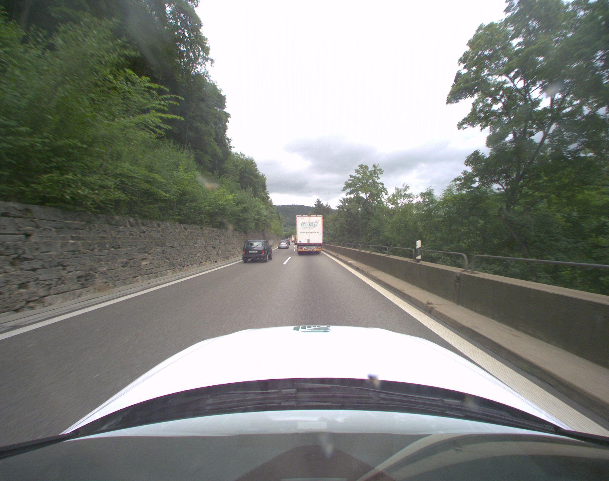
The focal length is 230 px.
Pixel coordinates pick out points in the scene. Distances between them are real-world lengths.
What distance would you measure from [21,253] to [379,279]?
953cm

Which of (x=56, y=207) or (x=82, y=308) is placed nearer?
(x=82, y=308)

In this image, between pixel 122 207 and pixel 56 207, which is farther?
pixel 122 207

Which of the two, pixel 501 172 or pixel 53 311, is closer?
pixel 53 311

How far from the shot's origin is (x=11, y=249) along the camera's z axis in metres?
4.91

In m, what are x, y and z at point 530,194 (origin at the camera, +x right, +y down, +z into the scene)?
(11.53, -2.30, 11.84)

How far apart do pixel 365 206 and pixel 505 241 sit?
21482 mm

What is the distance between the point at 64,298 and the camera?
18.6 feet

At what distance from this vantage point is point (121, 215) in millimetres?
8345

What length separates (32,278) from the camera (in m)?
5.13

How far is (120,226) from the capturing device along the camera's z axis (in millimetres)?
8023

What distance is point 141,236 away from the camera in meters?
9.01

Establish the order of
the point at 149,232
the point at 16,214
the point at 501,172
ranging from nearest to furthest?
the point at 16,214 < the point at 149,232 < the point at 501,172

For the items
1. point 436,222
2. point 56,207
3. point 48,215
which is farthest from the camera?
point 436,222

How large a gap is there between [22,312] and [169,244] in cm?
583

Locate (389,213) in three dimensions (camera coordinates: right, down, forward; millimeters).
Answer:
(12417, -3857, 35138)

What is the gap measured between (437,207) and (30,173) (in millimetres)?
18812

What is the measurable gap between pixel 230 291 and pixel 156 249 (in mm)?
5014

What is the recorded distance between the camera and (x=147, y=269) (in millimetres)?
8735

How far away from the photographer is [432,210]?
1510cm

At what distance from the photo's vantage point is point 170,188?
35.7ft

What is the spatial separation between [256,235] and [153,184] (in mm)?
20925

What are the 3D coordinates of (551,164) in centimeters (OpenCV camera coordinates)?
(1011, -306, 949)
